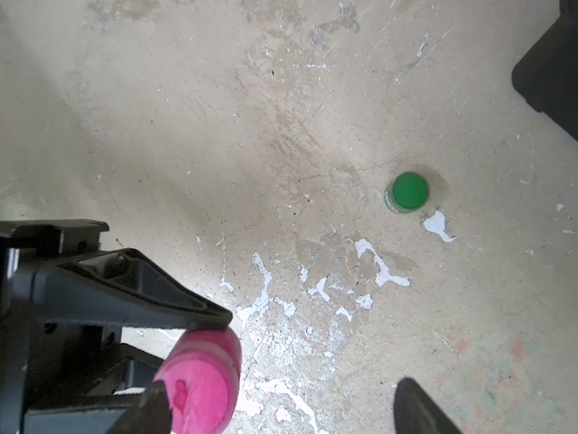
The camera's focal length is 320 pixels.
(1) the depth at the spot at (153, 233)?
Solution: 33.9 centimetres.
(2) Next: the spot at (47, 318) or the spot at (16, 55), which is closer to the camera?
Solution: The spot at (47, 318).
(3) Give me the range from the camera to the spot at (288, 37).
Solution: 35.0 centimetres.
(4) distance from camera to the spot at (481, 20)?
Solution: 33.4 centimetres.
